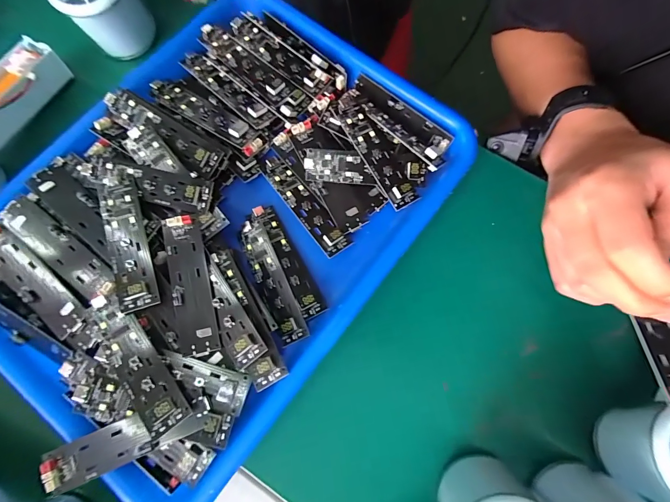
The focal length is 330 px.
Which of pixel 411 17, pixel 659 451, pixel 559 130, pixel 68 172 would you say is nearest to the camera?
pixel 659 451

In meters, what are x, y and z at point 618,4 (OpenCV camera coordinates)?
(0.195, -0.170, 0.225)

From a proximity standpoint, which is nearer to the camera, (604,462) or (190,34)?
(604,462)

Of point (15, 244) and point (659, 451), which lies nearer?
point (659, 451)

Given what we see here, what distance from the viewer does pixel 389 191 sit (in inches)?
9.41

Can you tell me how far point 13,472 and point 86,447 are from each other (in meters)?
0.11

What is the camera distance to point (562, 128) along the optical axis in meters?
0.26

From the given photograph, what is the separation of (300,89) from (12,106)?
21.7cm

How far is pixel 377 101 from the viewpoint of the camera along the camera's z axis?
0.26 meters

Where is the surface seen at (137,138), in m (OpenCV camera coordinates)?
(-0.138, -0.079, 0.229)

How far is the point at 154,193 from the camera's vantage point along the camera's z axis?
8.84 inches

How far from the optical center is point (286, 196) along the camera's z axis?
0.25 m

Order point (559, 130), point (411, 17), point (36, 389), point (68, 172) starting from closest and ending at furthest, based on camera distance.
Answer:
point (36, 389) < point (68, 172) < point (559, 130) < point (411, 17)

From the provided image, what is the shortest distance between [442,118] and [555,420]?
0.23m

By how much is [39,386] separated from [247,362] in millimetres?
130

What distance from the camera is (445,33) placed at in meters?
0.51

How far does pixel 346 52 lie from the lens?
0.843ft

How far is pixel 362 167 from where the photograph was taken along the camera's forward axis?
246mm

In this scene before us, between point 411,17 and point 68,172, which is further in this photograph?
point 411,17

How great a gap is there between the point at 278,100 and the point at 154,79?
0.10m

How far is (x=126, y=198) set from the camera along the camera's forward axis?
0.22 meters

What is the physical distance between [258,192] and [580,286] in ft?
0.74

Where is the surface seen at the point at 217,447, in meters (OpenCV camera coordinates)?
(-0.069, 0.117, 0.194)
